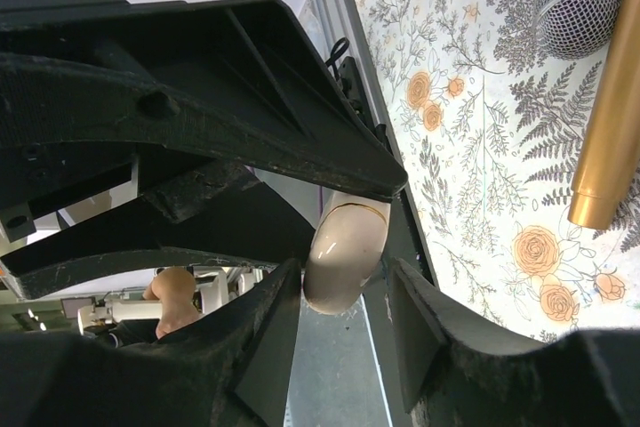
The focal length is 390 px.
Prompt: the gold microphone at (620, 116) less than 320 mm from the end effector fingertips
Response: Yes.

